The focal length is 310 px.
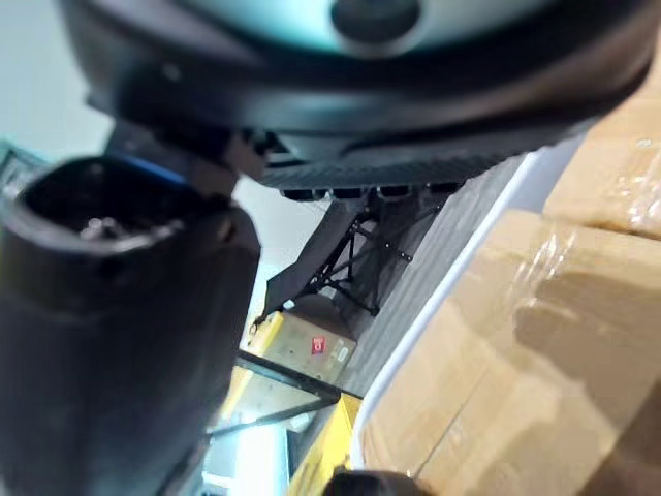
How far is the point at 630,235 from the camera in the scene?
155mm

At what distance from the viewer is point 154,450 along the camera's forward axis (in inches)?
2.24

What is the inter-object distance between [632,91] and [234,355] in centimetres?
9.2

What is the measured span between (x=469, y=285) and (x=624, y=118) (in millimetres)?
145

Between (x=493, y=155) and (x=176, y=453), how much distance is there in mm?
87

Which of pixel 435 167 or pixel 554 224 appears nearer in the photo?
pixel 435 167

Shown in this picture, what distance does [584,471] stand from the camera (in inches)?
4.82

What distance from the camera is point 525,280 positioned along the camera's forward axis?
0.195 meters

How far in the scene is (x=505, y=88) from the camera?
0.048 meters

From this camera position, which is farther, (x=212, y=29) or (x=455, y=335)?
(x=455, y=335)

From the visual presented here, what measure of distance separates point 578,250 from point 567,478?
0.112 meters

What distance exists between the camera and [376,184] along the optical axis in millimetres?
75

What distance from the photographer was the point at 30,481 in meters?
0.045

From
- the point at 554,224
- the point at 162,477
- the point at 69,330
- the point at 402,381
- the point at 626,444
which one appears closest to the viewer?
the point at 69,330

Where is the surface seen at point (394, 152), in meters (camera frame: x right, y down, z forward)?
(0.011, -0.020, 0.061)

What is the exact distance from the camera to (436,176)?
72 millimetres

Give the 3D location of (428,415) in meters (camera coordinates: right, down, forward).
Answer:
(0.059, 0.107, 0.208)

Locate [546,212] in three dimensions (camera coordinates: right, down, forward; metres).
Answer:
(0.137, -0.027, 0.207)

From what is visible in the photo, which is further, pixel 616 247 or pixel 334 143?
pixel 616 247

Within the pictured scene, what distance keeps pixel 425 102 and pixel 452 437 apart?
0.636ft

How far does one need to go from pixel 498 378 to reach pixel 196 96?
7.67 inches

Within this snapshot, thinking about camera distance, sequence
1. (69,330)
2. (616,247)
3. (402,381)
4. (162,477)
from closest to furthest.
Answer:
(69,330) → (162,477) → (616,247) → (402,381)

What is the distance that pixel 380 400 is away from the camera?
26.7 cm
